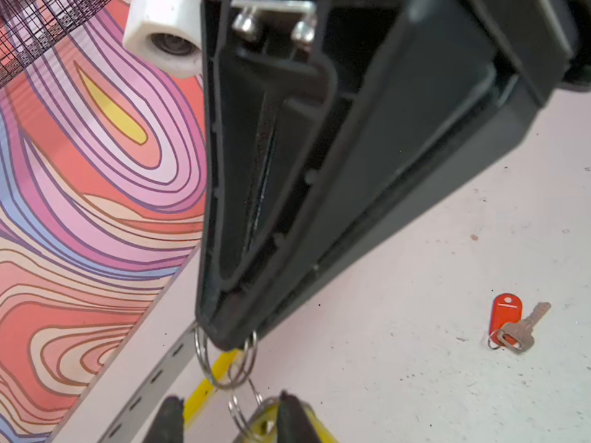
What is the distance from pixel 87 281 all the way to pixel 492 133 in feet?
2.078

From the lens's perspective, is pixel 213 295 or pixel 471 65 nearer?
pixel 471 65

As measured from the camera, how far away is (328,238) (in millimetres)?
85

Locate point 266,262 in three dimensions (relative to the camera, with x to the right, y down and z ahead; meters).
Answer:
(-0.007, 0.008, 0.093)

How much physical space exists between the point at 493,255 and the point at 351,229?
0.414 metres

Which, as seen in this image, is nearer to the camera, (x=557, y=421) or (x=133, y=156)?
(x=557, y=421)

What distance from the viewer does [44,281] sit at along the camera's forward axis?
55.4 cm

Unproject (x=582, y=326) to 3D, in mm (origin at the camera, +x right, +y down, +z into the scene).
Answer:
(228, 77, 389)

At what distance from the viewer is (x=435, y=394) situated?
0.401m

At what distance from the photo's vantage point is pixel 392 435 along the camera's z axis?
0.395 metres

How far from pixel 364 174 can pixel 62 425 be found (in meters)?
0.682

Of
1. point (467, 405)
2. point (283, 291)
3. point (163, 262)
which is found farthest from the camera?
point (163, 262)

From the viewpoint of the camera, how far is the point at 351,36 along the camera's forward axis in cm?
7.2

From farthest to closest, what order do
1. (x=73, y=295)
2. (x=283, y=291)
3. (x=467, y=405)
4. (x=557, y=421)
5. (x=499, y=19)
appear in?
(x=73, y=295) → (x=467, y=405) → (x=557, y=421) → (x=283, y=291) → (x=499, y=19)

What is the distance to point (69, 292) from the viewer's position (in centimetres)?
58.3

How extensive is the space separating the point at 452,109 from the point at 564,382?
1.212ft

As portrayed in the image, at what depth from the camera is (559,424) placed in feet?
1.167

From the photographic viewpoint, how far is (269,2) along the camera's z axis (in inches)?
3.25

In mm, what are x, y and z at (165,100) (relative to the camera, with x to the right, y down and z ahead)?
(-214, -186, 645)

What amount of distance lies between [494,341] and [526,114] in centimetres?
36.4

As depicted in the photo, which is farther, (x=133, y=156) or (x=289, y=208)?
(x=133, y=156)

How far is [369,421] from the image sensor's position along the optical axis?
41.0 cm
